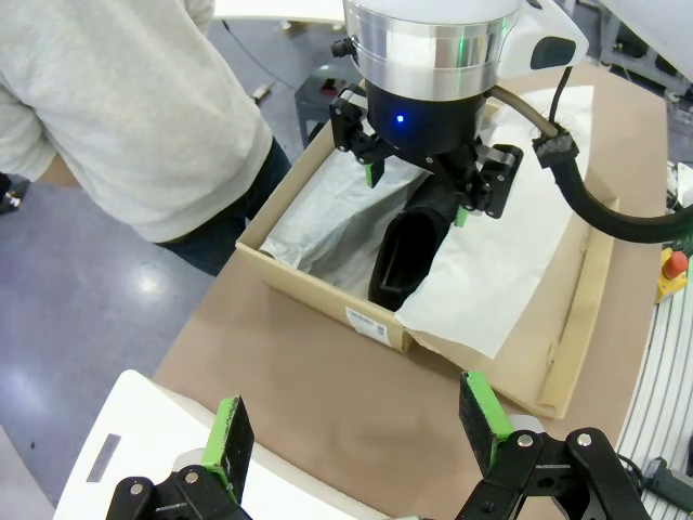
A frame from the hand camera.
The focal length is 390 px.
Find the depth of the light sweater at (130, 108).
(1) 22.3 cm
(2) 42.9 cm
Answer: 2
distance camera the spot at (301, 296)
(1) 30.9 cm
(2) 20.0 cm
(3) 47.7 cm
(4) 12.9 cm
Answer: 3
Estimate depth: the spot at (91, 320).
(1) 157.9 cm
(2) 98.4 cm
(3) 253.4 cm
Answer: 1
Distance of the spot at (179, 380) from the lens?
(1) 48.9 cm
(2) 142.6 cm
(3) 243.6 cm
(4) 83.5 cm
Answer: 1
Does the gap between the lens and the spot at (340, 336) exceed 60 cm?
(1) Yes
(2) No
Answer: 2
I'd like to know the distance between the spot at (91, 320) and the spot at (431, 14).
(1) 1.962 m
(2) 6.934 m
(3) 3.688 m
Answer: 1
